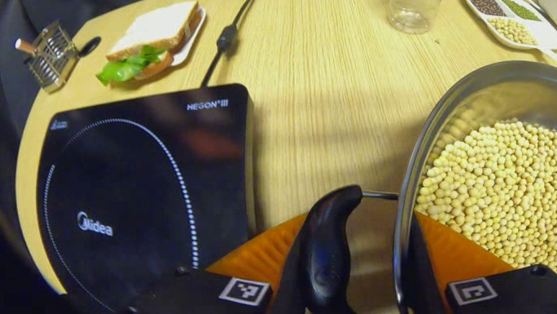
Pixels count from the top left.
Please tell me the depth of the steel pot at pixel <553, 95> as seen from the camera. About 4.9 in.
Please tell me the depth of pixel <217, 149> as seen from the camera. About 7.4 in.
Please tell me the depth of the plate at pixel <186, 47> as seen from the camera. About 12.0 in.
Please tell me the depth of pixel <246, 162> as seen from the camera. About 7.2 in.
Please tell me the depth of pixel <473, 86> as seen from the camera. About 5.2 in.
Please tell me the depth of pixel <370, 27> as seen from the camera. About 11.1 in.
